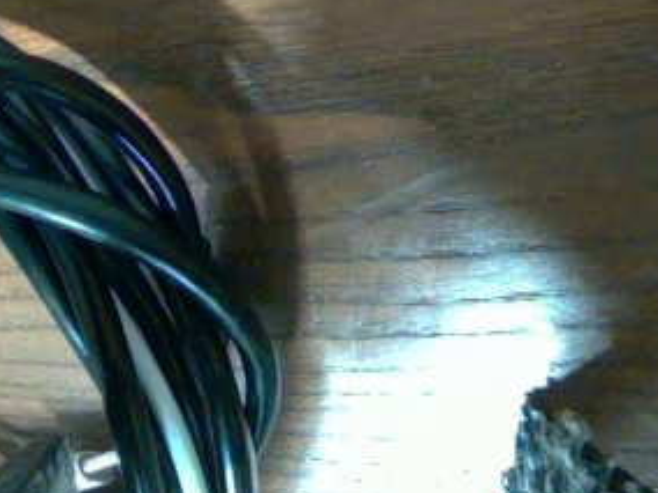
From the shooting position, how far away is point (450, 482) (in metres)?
0.10

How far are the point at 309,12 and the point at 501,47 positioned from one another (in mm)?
23

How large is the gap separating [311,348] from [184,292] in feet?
0.07

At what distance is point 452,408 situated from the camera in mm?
100

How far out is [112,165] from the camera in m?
0.09

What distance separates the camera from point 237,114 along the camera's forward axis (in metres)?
0.10

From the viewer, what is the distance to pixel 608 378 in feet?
0.29

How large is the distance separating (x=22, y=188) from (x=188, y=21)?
3.0 cm

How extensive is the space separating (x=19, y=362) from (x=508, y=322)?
0.09 m

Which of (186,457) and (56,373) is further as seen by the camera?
(56,373)

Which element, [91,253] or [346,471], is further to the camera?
[346,471]

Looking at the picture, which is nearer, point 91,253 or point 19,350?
point 91,253

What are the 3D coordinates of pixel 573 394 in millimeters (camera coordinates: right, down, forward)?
(29, 18, 92)

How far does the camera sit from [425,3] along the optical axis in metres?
0.08

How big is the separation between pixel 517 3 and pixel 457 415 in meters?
0.05

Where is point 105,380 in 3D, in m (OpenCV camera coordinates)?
(-0.027, 0.016, 0.090)

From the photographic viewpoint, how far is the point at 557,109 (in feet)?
0.27

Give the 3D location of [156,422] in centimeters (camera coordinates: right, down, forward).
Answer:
(-2.1, 2.2, 9.2)

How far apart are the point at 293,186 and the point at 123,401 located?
0.03m

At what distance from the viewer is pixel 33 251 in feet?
0.29

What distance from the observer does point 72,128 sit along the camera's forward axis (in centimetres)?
8.9
